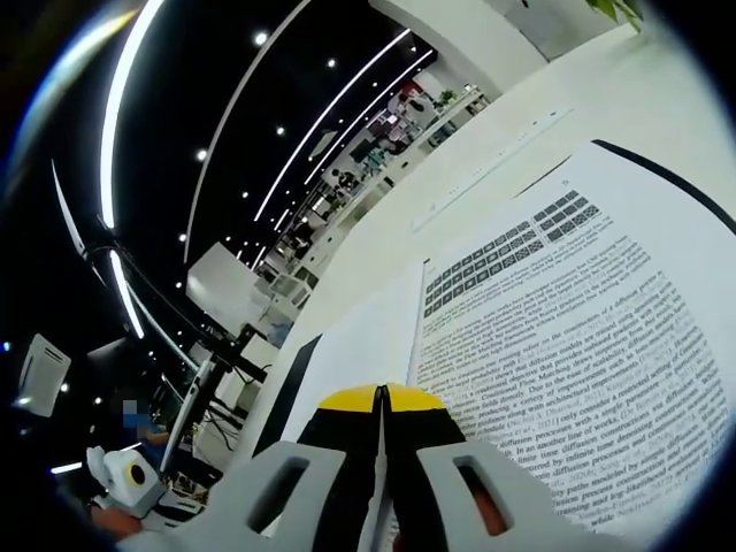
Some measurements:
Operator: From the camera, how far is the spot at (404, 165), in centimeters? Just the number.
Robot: 201.9
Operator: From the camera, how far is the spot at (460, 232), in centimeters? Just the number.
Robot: 22.6
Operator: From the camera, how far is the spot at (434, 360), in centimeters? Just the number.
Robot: 13.0
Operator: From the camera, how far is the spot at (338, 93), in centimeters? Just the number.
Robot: 379.2
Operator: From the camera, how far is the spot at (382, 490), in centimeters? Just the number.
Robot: 9.0
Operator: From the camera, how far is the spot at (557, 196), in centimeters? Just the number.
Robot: 12.4
